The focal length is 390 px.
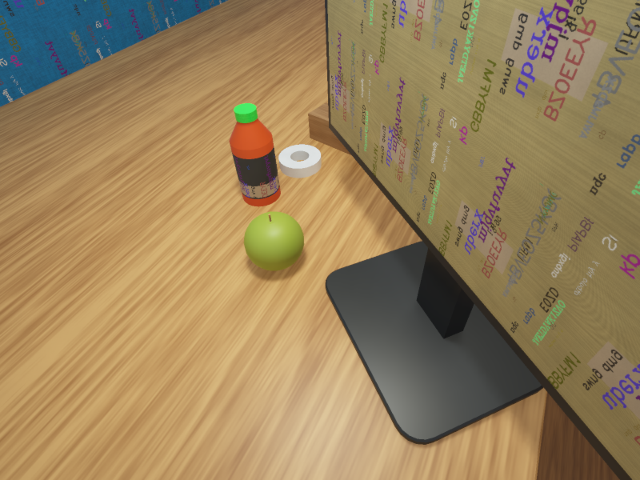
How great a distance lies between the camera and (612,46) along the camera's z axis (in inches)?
6.53

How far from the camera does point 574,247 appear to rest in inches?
8.44

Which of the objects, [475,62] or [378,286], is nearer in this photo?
[475,62]

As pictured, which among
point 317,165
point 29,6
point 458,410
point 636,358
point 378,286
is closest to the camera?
point 636,358

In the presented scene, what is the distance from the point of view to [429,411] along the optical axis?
0.369m

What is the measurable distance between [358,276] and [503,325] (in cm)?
21.1

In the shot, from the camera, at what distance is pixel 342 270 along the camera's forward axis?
493 millimetres

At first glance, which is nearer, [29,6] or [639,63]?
[639,63]

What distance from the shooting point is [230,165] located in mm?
684

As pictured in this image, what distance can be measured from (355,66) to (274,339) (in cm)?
30.7

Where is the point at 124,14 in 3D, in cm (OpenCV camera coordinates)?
(-54.2, -62.6, 108.0)

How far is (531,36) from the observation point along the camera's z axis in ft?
0.658

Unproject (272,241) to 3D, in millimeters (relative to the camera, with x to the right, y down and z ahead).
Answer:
(-56, 1, 462)

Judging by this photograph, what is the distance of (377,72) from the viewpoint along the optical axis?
362mm

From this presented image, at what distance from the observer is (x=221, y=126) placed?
0.781 meters

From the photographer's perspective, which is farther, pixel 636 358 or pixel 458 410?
pixel 458 410

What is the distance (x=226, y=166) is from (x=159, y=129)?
0.695 feet

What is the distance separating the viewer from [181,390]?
1.328 feet

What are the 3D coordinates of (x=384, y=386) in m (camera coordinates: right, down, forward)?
(0.064, 0.146, 0.387)

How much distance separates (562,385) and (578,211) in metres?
0.123

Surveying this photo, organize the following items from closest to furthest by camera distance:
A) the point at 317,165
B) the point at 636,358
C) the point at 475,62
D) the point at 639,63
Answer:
the point at 639,63, the point at 636,358, the point at 475,62, the point at 317,165

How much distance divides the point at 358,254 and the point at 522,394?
0.797 feet

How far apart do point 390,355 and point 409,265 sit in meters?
0.129
